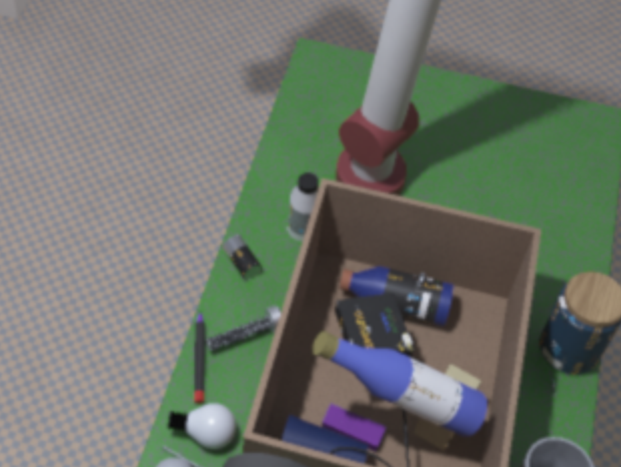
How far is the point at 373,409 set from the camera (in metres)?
1.487

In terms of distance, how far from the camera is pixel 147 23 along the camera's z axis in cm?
275.8

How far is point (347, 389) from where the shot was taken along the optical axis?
1.501m

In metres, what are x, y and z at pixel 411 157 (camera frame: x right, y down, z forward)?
(0.162, -0.123, 1.752)

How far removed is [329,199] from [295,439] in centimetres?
34.1

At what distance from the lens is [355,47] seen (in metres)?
2.756

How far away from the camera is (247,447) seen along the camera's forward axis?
4.230ft

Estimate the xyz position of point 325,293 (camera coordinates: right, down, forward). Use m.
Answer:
(0.021, 0.087, 1.588)

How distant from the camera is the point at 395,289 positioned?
153.0 cm

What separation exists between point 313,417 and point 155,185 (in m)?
1.107

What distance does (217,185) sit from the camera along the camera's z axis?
2.469m

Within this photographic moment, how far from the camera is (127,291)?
7.506ft

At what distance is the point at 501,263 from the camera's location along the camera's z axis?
1.541 metres

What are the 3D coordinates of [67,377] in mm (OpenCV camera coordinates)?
(-491, 292, 2161)
